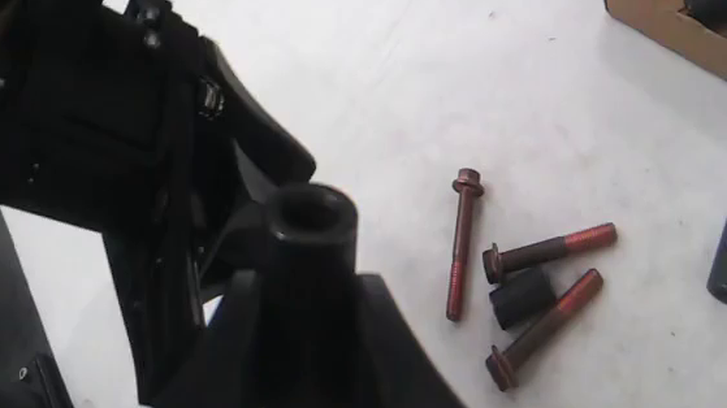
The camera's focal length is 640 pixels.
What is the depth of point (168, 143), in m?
0.211
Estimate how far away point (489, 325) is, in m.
0.347
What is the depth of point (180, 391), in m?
0.083
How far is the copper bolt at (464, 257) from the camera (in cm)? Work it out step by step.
Real size ≈ 8.6 cm
Opposite edges: (461, 318), (469, 170)
Size in pixels = √((469 − 461)² + (318 − 170)²) = 148 px
Depth = focal length × real size / size in pixels = 640 × 8.6 / 148 = 37.2 cm
